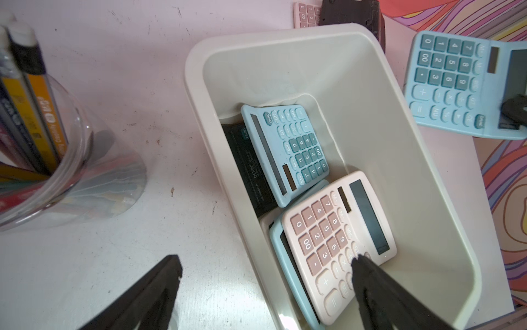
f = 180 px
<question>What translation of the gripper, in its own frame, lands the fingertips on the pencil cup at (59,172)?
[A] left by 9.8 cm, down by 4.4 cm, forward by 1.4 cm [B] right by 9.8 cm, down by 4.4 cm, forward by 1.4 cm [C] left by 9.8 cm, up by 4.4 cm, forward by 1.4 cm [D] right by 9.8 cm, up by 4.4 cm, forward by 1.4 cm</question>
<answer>C</answer>
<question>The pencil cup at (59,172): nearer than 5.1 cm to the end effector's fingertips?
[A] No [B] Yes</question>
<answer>A</answer>
